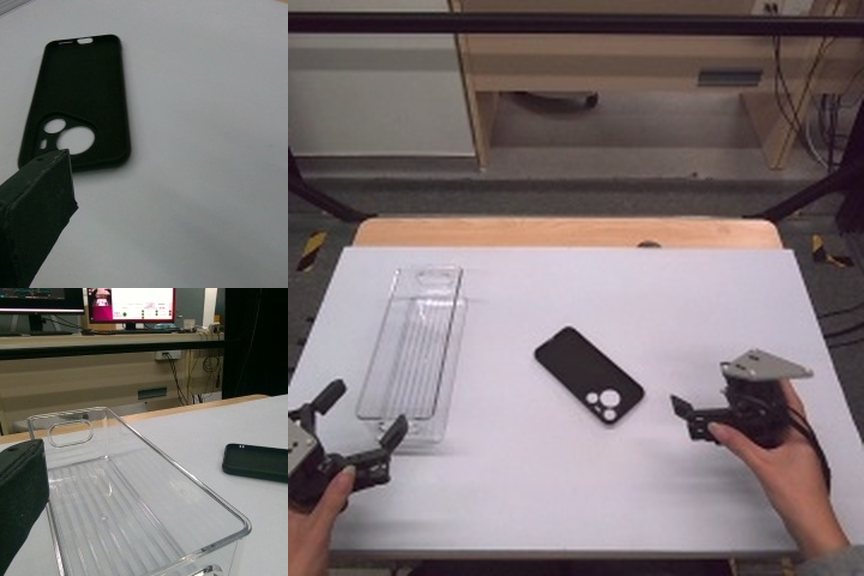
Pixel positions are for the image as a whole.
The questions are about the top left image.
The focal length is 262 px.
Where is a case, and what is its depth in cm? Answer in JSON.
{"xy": [78, 100], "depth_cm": 22.9}
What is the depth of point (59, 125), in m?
0.215
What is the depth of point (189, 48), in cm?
27.4
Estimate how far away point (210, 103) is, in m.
0.223
